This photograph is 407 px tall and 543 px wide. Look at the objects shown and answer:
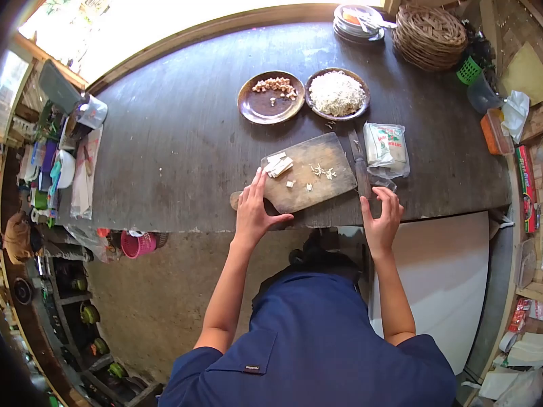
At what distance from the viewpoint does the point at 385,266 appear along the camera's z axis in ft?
1.338

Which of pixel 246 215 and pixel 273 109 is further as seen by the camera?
pixel 273 109

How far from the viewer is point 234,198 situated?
0.544 meters

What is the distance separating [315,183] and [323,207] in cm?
6.4

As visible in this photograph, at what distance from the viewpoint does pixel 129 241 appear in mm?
1517

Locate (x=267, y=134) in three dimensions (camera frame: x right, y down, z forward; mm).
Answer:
(-14, -192, 560)

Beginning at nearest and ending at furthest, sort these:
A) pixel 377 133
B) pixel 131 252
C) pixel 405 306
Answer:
1. pixel 405 306
2. pixel 377 133
3. pixel 131 252

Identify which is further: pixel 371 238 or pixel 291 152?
pixel 291 152

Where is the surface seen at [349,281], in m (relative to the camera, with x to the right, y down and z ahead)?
(0.215, 0.221, 0.527)

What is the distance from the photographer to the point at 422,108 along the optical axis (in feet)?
1.556

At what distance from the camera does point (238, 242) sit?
473 millimetres

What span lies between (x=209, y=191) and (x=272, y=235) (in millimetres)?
972

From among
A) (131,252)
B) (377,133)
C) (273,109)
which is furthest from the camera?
(131,252)

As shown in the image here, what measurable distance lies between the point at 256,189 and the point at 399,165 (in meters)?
0.371

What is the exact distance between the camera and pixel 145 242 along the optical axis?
1.582 meters

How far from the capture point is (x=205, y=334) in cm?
36.9

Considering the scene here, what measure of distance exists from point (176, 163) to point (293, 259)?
108.0cm

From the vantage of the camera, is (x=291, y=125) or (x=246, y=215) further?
(x=291, y=125)

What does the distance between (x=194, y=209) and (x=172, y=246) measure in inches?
51.47

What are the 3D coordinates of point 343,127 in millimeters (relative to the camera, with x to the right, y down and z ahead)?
(194, -209, 521)

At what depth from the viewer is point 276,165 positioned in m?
0.529

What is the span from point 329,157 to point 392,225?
23.0 centimetres

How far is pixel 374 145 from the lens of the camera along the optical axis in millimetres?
466
